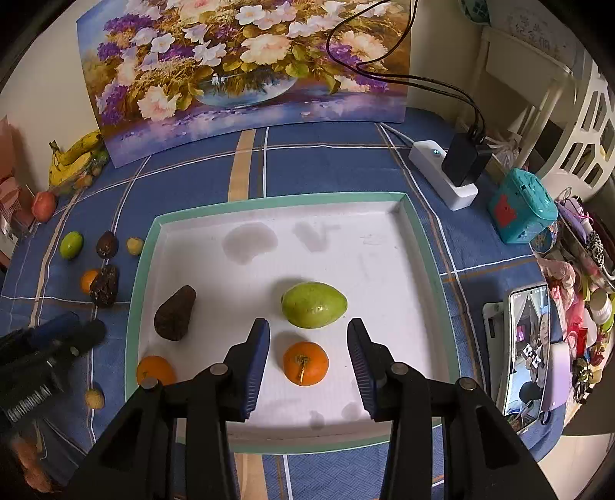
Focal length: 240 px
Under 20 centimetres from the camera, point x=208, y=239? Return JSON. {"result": false}
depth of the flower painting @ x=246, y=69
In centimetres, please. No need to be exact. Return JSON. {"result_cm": 27}
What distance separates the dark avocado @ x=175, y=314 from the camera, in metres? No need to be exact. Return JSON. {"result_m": 0.18}
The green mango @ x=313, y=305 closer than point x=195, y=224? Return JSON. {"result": true}
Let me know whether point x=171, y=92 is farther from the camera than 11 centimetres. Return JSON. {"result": true}
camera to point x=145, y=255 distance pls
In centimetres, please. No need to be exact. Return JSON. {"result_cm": 21}
